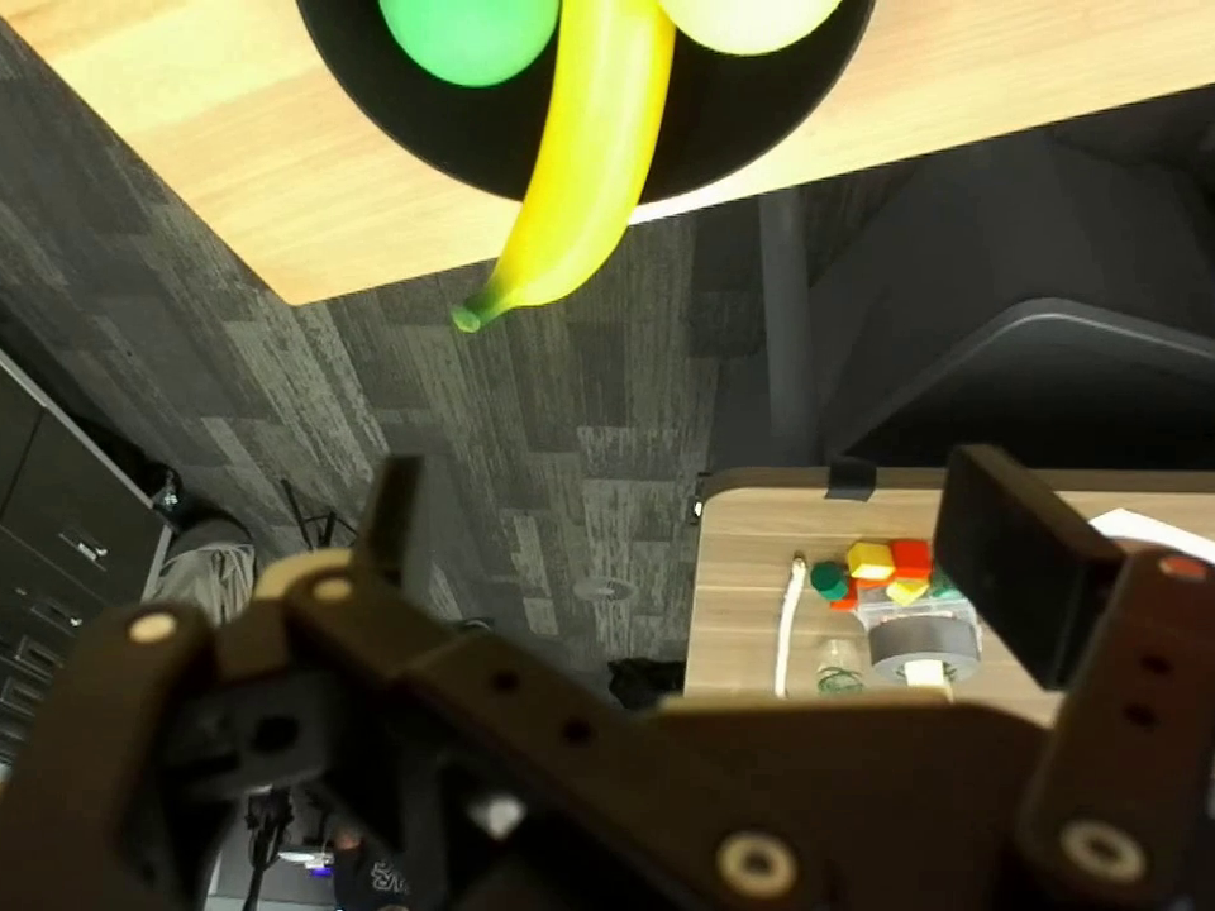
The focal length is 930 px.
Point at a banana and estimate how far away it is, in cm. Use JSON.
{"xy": [562, 204], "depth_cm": 30.9}
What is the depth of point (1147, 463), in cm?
136.7
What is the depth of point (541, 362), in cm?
198.3
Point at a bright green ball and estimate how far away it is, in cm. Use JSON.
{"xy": [472, 39], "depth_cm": 29.4}
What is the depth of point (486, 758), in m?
0.08
